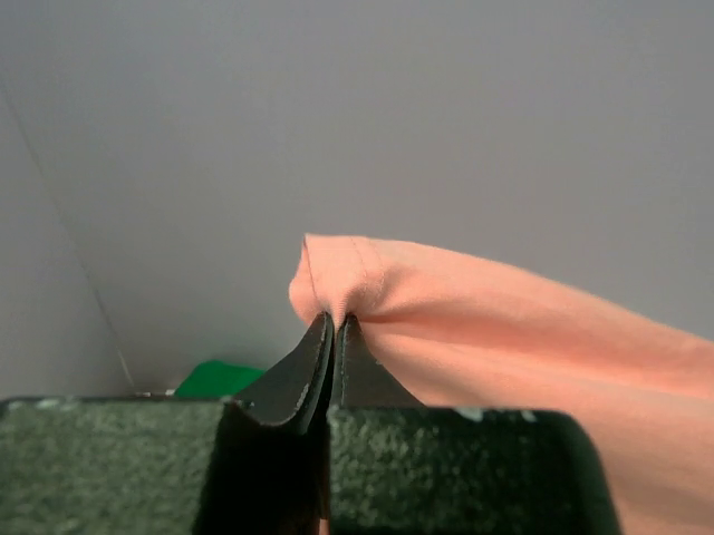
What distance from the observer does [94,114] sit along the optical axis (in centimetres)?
43.3

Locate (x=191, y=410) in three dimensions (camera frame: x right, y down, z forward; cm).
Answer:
(-1.2, 1.1, 3.3)

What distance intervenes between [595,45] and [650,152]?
0.15 m

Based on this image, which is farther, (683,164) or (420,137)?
(683,164)

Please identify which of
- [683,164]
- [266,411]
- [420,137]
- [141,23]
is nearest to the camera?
[266,411]

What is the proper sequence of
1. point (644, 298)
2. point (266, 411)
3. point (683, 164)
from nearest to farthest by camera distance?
point (266, 411) < point (683, 164) < point (644, 298)

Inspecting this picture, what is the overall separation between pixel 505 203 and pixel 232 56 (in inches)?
13.48

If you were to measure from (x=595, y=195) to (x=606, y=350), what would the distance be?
17.25 inches

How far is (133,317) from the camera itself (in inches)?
24.49

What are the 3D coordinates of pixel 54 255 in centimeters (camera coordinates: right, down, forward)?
(-35.0, -1.7, 50.3)

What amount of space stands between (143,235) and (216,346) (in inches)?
8.47

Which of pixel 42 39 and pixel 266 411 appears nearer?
pixel 266 411

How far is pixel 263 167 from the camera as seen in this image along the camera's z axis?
481 mm

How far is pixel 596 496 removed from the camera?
0.097ft

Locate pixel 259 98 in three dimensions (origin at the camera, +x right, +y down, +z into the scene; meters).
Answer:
(-0.095, -0.171, 0.432)

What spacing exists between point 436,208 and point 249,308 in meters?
0.29

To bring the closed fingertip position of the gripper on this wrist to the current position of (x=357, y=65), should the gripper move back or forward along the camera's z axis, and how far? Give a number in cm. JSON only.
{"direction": "forward", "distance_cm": 26.7}

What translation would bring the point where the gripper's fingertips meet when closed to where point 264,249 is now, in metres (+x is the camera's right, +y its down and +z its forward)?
(-0.109, -0.045, 0.405)

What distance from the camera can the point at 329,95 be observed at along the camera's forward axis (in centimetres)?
43.4

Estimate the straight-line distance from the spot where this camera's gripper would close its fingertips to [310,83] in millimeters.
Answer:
343

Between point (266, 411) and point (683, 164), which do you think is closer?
point (266, 411)

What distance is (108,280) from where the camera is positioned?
1.887 feet

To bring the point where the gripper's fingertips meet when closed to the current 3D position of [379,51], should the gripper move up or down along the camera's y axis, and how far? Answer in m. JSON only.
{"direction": "up", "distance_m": 0.224}

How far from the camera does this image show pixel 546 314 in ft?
0.47

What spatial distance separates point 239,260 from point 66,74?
26.4 centimetres

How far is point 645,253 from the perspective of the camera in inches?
23.22

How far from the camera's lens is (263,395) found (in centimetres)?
7.9
